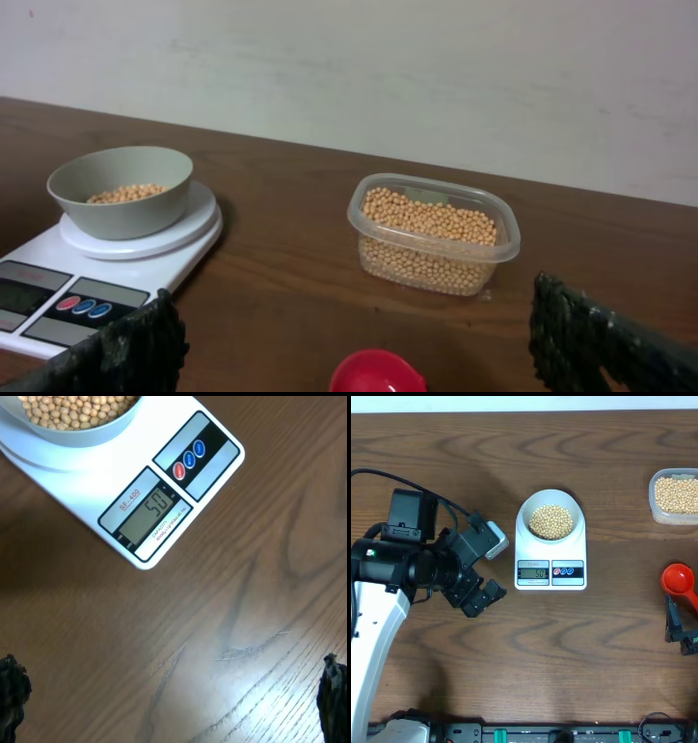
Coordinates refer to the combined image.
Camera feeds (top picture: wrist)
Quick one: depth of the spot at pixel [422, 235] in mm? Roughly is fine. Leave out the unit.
303
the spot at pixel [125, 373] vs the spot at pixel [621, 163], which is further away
spot at pixel [621, 163]
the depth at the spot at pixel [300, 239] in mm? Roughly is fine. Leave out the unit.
401
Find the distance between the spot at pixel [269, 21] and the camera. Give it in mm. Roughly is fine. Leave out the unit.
552
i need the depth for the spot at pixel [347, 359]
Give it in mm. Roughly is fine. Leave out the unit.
233
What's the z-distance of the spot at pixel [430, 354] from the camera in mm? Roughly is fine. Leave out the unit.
286
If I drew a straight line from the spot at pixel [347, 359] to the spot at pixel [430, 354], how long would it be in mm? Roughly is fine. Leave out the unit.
89
